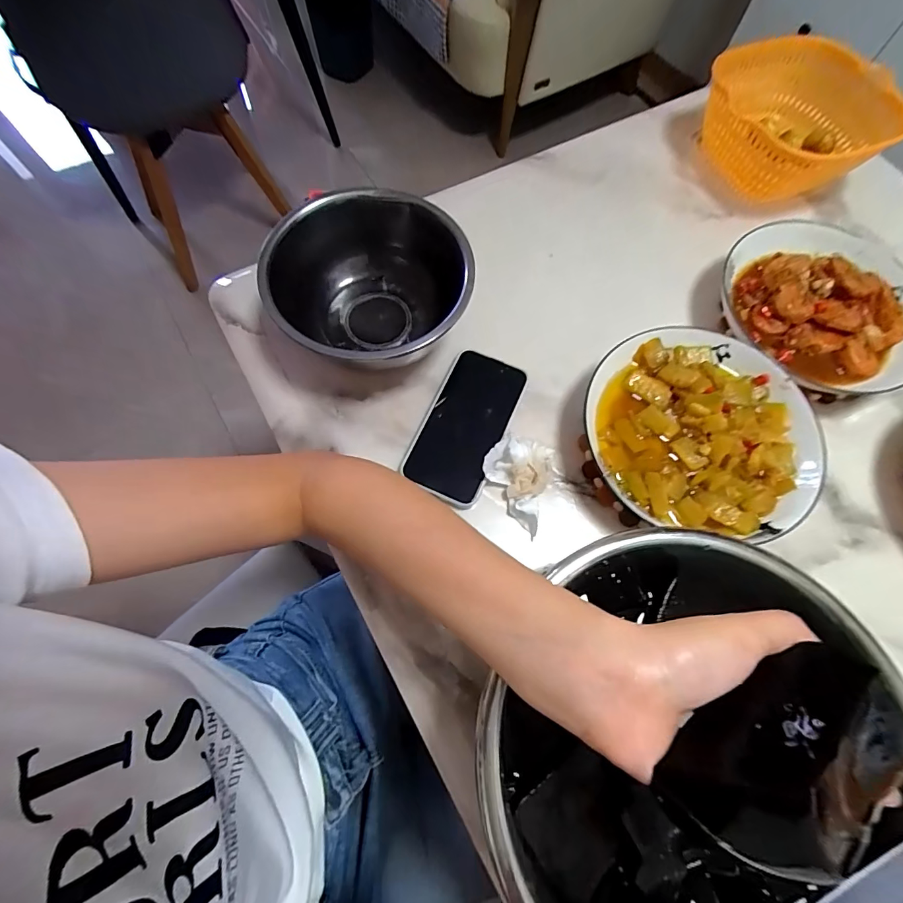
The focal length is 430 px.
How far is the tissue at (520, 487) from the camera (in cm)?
37.1
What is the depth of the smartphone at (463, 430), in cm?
39.6
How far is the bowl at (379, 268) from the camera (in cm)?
40.7
